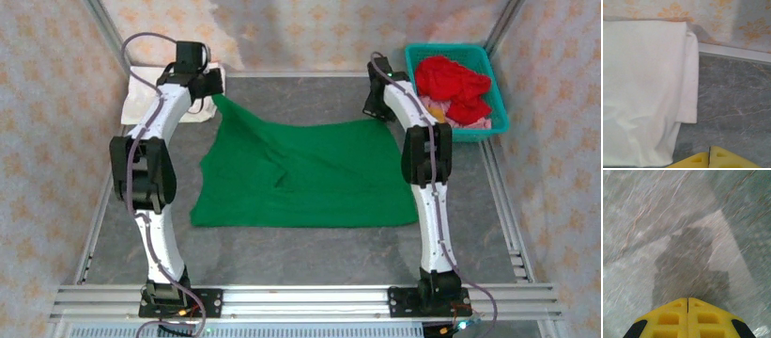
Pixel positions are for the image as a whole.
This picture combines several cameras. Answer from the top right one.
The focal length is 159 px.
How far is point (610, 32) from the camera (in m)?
0.259
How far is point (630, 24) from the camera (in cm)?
26.7
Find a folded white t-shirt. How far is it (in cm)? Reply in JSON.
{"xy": [632, 92], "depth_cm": 22.8}
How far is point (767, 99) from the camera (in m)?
0.283
